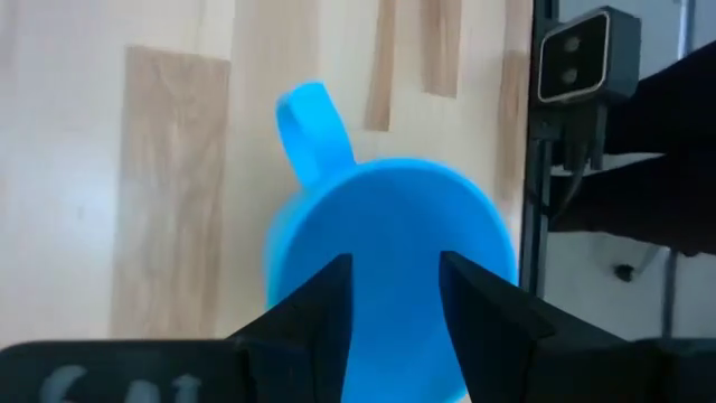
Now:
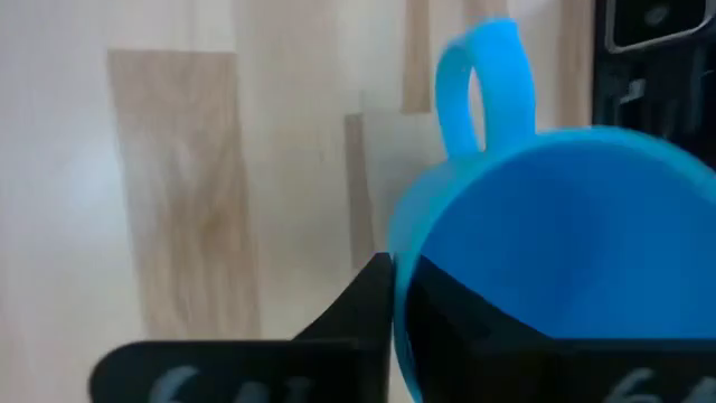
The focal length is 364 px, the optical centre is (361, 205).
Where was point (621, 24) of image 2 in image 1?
[545, 80]
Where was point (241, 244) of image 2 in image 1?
[211, 220]
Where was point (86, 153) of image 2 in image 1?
[92, 125]
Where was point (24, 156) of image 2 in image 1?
[39, 119]
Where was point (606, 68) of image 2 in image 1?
[538, 116]
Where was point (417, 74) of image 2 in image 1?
[379, 99]
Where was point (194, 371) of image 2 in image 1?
on the gripper
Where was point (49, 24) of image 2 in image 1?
[83, 20]
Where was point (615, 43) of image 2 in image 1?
[541, 95]
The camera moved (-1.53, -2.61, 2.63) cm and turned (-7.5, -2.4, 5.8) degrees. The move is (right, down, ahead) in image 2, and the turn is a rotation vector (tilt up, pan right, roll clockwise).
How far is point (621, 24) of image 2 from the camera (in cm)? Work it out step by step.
Same point in image 1: (545, 80)
Lens distortion: small
Corrected for the turn = (545, 80) rotated by (7.5, 2.4, -5.8) degrees = (559, -1)
Parallax in x = 559 - 621 = -62 px
Pixels from centre = 559 - 361 = 198 px
Depth = (focal length * move right - pixels from centre * move ahead) / parallax = (364 * (-1.53) - 198 * 2.63) / (-62) = (-556.92 - 520.74) / (-62) = -1077.66 / (-62) = 17.4 cm
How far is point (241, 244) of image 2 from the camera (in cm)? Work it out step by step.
Same point in image 1: (211, 220)
Lens distortion: small
Corrected for the turn = (211, 220) rotated by (7.5, 2.4, -5.8) degrees = (228, 187)
Parallax in y = 187 - 244 = -57 px
Pixels from centre = 187 - 205 = -18 px
Depth = (focal length * move down - pixels from centre * move ahead) / parallax = (364 * (-2.61) - (-18) * 2.63) / (-57) = (-950.04 - (-47.34)) / (-57) = -902.7 / (-57) = 15.8 cm
